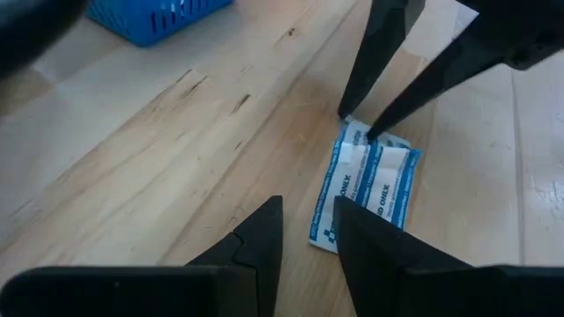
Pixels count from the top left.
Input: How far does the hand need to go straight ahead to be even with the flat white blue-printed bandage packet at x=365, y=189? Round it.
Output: 2 cm
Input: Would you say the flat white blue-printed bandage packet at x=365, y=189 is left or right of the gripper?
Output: right
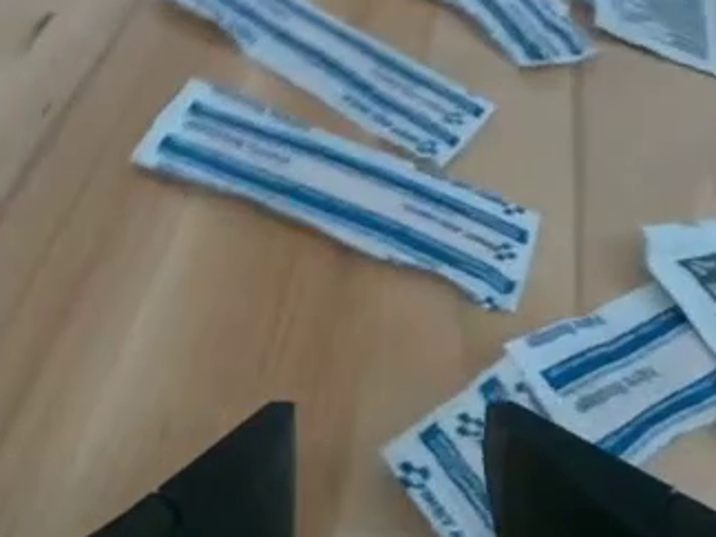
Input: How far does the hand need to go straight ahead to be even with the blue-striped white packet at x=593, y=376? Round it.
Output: 3 cm
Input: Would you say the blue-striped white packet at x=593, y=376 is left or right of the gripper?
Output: right
